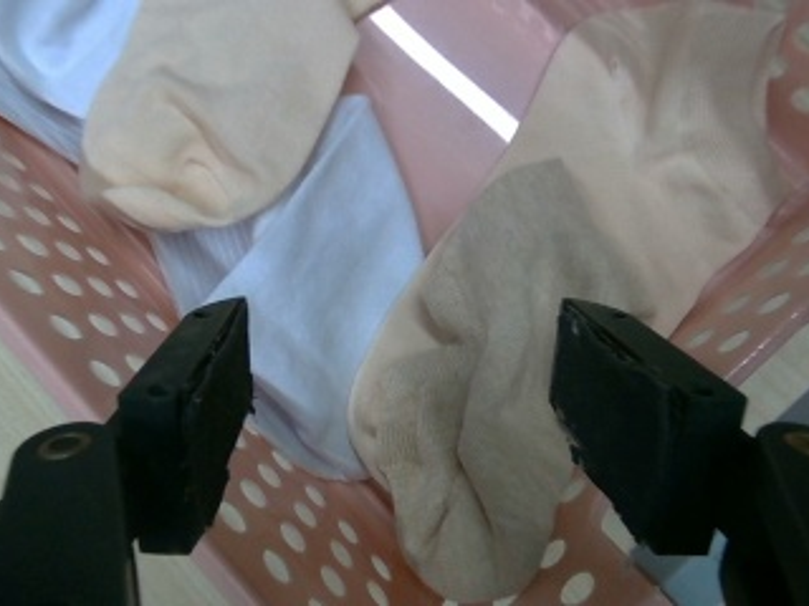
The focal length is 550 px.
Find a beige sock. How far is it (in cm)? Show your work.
Position in the image: (216, 94)
Endpoints: (89, 114), (327, 114)
Size in the image = 327 - 89 = 238 px
Actual size ≈ 8.1 cm
Distance from the camera = focal length · actual size / size in the image = 550 · 8.1 / 238 = 18.7 cm
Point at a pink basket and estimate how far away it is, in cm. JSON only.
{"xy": [54, 268], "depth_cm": 14.9}
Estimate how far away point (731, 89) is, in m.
0.166
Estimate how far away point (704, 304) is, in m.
0.178
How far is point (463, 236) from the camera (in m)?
0.168
